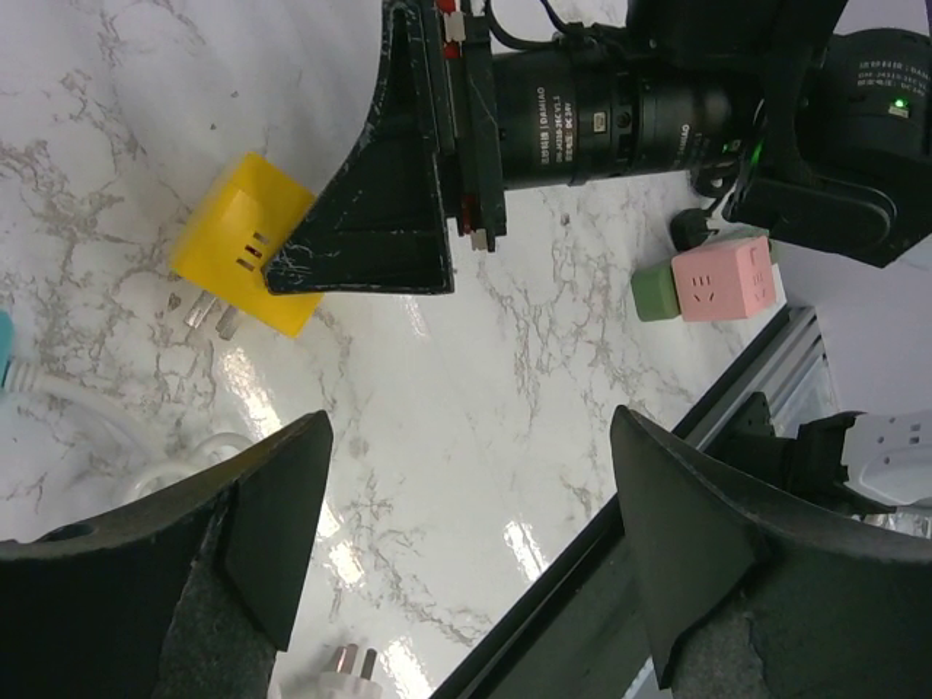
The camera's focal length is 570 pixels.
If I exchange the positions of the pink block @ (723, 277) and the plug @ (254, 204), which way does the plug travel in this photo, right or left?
Right.
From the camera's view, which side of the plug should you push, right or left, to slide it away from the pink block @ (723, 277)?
Right.
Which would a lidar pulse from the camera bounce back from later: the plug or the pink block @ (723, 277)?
The pink block.
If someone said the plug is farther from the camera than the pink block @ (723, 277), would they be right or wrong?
Wrong.
